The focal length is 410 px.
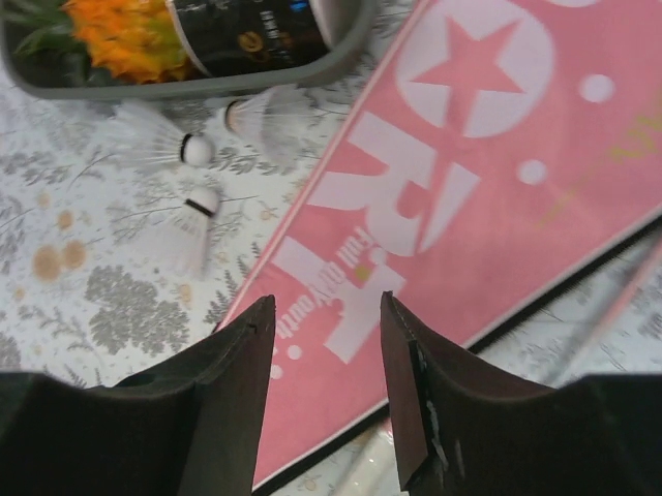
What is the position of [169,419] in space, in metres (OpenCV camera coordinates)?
(-0.022, 0.022, 0.054)

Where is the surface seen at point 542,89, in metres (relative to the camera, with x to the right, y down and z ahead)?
(0.138, -0.106, 0.262)

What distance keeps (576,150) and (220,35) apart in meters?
0.246

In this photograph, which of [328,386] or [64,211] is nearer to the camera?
[328,386]

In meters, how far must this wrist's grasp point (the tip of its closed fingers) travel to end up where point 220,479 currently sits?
0.077

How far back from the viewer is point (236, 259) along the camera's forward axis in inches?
14.35

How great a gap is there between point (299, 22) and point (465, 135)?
13.4 centimetres

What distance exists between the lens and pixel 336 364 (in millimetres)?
318

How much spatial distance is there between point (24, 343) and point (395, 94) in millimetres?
467

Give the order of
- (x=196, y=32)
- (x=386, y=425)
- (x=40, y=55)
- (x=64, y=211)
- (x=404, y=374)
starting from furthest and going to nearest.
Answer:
(x=64, y=211) > (x=40, y=55) > (x=386, y=425) > (x=196, y=32) > (x=404, y=374)

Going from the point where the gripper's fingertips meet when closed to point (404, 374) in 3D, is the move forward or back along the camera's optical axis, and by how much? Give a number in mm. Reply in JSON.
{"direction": "back", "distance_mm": 47}

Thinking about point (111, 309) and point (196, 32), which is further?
point (111, 309)

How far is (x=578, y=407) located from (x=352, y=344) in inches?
11.19

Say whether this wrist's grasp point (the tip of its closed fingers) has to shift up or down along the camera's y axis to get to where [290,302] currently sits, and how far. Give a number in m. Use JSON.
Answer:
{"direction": "down", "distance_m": 0.022}

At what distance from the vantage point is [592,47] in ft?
0.826

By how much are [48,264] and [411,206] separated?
1.281ft

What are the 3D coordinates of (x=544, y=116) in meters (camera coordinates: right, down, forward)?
(0.139, -0.089, 0.262)

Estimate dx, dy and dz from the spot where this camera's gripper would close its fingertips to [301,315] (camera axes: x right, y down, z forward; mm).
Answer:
(-23, 32, 181)

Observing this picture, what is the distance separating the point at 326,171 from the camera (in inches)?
12.62

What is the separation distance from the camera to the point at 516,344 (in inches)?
11.70

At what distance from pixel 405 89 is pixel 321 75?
0.208 feet

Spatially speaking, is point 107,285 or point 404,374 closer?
point 404,374

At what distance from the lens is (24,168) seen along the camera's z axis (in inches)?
17.35

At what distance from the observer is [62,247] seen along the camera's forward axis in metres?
0.426

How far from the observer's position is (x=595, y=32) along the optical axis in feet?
0.824

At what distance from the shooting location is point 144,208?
39.4 centimetres

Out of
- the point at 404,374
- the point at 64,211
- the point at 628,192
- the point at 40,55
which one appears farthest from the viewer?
the point at 64,211
